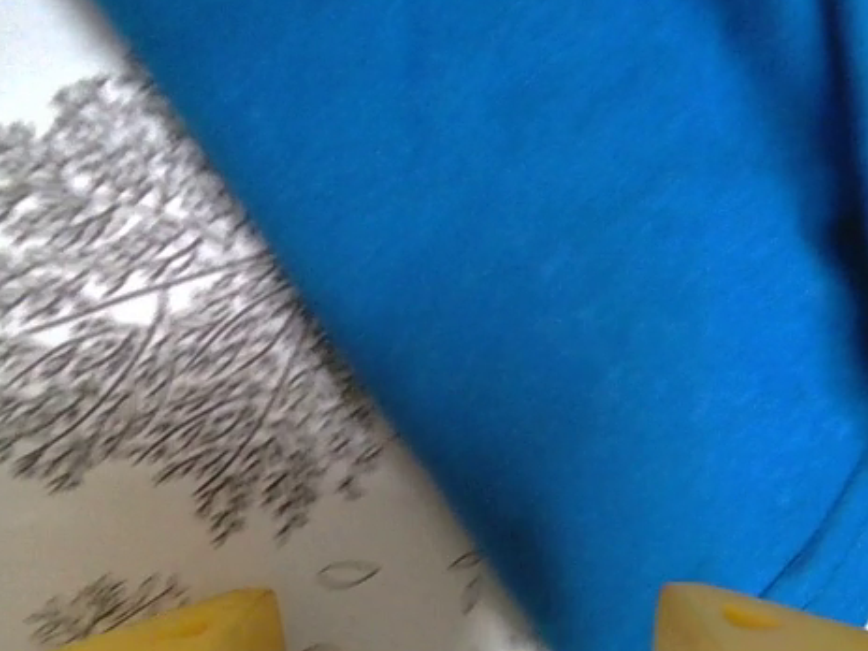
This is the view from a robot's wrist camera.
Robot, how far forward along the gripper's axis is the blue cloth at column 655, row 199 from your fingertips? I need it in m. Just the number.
0.039
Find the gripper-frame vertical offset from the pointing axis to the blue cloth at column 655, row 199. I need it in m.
up: 0.045
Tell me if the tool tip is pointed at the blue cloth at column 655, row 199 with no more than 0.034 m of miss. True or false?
false
